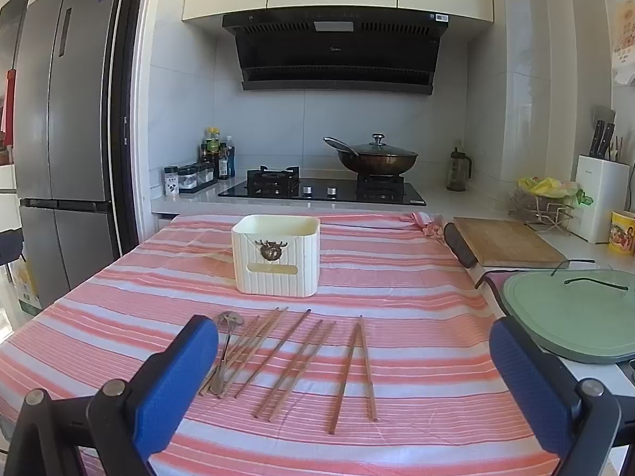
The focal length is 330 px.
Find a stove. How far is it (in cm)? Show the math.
Position in the image: (264, 183)
Edge pixels: (246, 181), (415, 189)
Span in the image = sqrt((415 - 246)^2 + (189 - 181)^2) = 169 px
Actual span ≈ 69.1 cm
Depth = focal length * actual span / span in the image = 330 * 69.1 / 169 = 134.9 cm
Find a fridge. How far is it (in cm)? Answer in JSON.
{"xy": [76, 134], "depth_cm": 93.8}
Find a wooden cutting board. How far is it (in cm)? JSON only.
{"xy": [499, 244], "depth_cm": 70.4}
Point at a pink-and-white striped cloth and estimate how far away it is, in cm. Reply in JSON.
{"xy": [452, 464], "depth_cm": 25.9}
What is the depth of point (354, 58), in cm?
130.1
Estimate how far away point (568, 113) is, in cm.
87.7
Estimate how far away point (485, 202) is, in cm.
120.3
